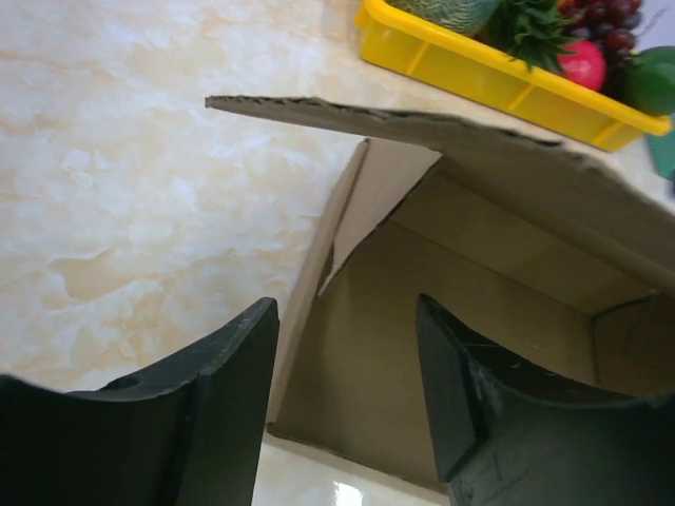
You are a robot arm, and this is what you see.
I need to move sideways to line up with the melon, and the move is 10.8 cm to the right.
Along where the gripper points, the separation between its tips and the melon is 32.5 cm.
